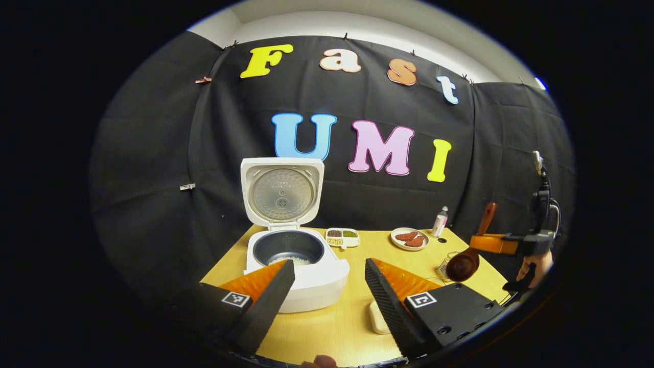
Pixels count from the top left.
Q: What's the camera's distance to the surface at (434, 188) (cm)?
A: 85.5 cm.
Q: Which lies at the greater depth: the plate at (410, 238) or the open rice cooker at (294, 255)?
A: The plate is the more distant one.
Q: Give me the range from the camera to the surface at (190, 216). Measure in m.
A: That's 0.662 m.
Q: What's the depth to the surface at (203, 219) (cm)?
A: Somewhere near 74.5 cm.
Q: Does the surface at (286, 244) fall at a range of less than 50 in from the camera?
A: yes
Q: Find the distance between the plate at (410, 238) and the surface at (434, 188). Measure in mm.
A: My estimate is 409 mm.
